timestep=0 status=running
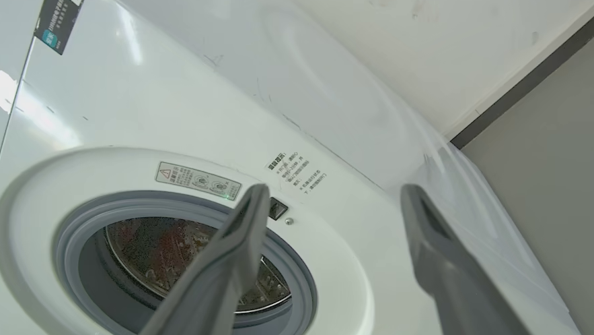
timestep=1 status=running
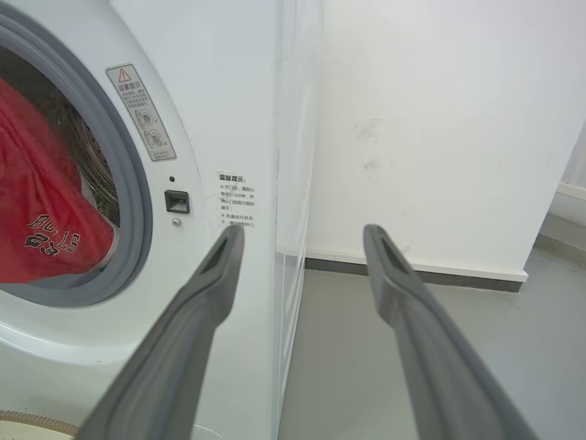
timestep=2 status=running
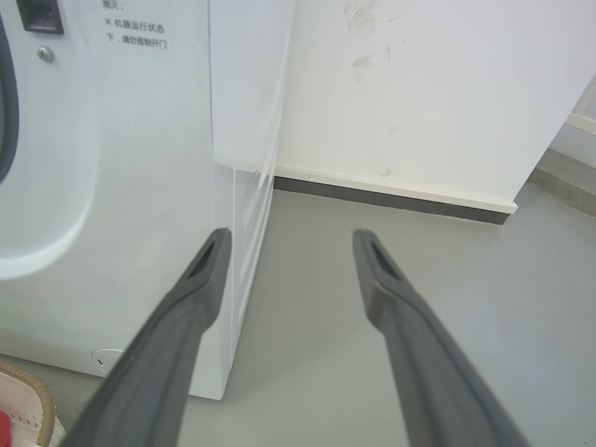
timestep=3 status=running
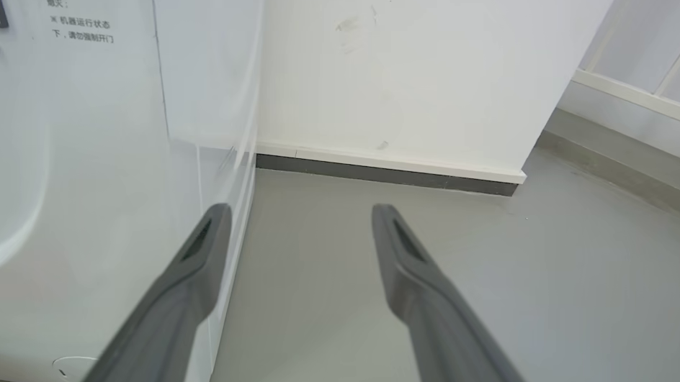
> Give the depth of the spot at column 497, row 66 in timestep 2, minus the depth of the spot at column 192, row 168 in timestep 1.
38.8 centimeters
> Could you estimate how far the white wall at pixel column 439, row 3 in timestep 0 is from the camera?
73.8 centimeters
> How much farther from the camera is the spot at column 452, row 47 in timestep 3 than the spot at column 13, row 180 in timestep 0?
41.5 centimeters
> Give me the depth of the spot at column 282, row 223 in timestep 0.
36.6 centimeters
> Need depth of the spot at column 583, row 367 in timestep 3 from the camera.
61.6 centimeters
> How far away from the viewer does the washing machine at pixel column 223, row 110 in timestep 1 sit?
22.6 centimeters
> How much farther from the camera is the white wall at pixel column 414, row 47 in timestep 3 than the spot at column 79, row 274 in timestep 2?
49.5 centimeters
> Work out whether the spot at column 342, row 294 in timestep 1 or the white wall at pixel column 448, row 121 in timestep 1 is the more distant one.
the spot at column 342, row 294 in timestep 1
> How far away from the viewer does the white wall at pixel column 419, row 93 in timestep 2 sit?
70.8 centimeters
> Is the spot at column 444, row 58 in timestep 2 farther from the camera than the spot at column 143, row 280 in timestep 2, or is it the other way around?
the spot at column 444, row 58 in timestep 2
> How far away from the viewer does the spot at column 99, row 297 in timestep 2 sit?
28.7 centimeters
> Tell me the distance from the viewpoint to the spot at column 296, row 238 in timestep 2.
76.0 centimeters
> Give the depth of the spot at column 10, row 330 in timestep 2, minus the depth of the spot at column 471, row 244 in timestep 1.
-52.0 centimeters
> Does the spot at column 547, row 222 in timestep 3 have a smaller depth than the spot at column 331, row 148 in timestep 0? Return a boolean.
false
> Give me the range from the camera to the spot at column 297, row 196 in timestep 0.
31.6 centimeters
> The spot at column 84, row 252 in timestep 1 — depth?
34.9 centimeters
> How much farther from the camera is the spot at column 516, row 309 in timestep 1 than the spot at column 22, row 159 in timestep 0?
52.2 centimeters
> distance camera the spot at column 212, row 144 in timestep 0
29.7 centimeters
